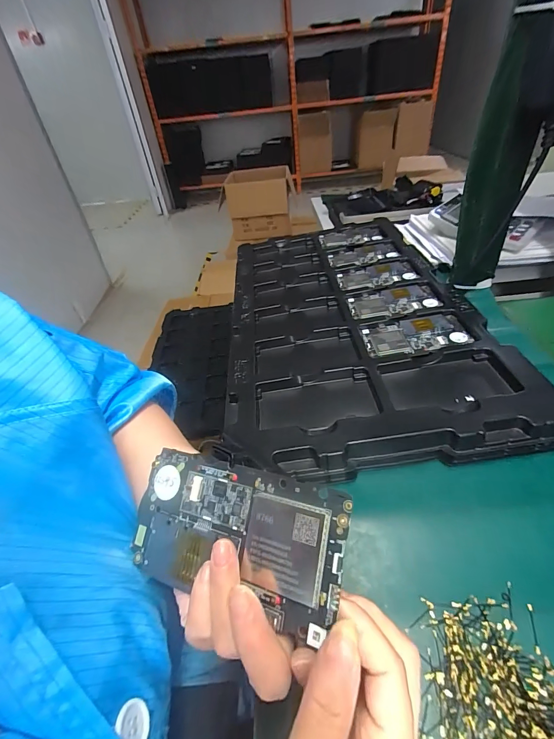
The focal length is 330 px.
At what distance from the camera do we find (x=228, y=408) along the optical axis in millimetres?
392

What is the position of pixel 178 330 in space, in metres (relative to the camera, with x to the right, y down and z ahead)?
(-0.306, -0.130, 1.053)

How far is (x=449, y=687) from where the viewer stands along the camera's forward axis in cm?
21.1

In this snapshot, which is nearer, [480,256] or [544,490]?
[544,490]

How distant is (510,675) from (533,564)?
0.08 m

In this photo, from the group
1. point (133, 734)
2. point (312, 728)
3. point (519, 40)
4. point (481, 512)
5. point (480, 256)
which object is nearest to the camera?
point (312, 728)

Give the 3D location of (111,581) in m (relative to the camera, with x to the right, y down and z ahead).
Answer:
(-0.088, 0.112, 0.187)

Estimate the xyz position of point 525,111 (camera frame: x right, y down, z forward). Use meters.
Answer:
(0.282, -0.292, 0.356)

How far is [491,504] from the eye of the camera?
0.29 m

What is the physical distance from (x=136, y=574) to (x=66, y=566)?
0.134 feet

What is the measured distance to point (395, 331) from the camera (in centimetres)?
43.1

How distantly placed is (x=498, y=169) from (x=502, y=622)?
48.4cm

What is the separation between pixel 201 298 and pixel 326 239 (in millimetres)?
646

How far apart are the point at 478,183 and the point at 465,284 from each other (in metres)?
0.14

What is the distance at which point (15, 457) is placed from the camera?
18.7cm

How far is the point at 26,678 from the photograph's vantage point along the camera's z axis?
5.62 inches

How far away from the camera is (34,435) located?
194mm

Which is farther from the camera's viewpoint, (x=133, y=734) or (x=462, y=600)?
(x=462, y=600)

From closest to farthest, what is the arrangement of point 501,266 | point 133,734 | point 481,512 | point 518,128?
1. point 133,734
2. point 481,512
3. point 518,128
4. point 501,266

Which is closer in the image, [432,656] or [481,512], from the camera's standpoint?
[432,656]

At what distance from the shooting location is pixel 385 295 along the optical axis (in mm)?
494

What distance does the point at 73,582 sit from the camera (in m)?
0.17

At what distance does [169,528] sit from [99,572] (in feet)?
0.13
